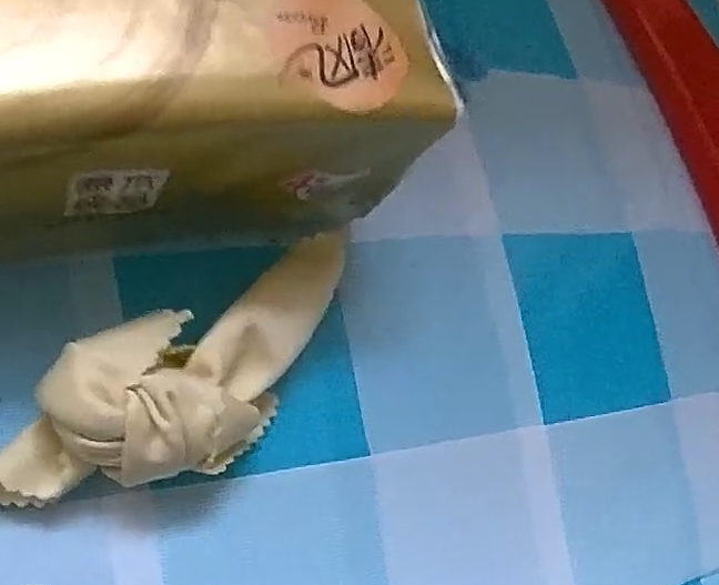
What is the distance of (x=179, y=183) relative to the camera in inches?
6.47

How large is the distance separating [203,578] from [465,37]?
186 mm

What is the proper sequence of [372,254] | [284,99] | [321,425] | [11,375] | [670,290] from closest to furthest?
1. [284,99]
2. [11,375]
3. [321,425]
4. [372,254]
5. [670,290]

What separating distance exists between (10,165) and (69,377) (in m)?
0.045

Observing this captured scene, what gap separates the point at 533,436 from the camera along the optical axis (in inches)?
8.94

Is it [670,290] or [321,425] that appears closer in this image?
[321,425]

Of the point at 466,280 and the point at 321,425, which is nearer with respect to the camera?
the point at 321,425

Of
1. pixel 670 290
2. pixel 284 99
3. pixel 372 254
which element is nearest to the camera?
pixel 284 99

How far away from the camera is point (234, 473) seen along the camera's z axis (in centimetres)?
18.7

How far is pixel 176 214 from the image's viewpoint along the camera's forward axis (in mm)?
179

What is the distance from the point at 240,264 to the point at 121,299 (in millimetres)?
31

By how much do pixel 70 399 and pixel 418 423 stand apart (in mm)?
93

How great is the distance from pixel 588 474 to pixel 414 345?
6.7 cm

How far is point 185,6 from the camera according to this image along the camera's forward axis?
0.484 ft

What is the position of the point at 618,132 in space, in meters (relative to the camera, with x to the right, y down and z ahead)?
(0.094, -0.058, 0.282)

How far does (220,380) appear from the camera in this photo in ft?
0.562

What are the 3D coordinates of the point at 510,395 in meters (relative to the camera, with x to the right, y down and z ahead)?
(0.043, 0.027, 0.228)

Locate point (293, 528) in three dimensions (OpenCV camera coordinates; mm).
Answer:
(-15, 55, 189)

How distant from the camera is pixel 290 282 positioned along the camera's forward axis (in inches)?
7.56

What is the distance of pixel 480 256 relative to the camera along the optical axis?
237mm

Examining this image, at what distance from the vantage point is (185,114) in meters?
0.143

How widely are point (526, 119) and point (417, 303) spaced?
82mm
